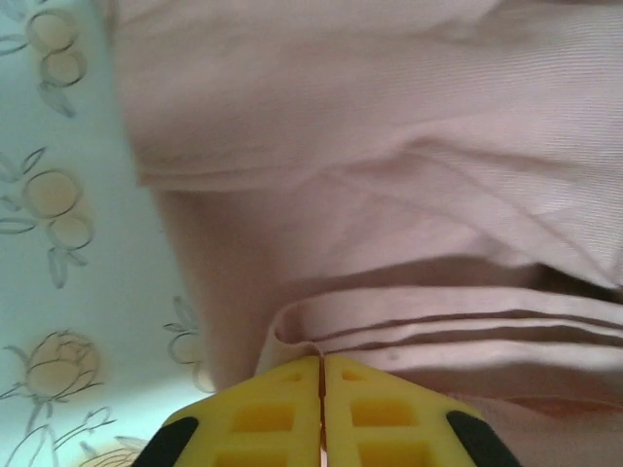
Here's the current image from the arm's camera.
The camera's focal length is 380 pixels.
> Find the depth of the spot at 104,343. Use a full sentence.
The depth of the spot at 104,343 is 0.098 metres.
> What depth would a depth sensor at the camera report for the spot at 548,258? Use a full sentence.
The spot at 548,258 appears at a camera distance of 0.099 metres.
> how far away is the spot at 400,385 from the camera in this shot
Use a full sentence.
The camera sees the spot at 400,385 at a depth of 0.073 metres.
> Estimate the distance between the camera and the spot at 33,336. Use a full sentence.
The spot at 33,336 appears at a camera distance of 0.095 metres.
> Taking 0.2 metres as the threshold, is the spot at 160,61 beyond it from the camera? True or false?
false
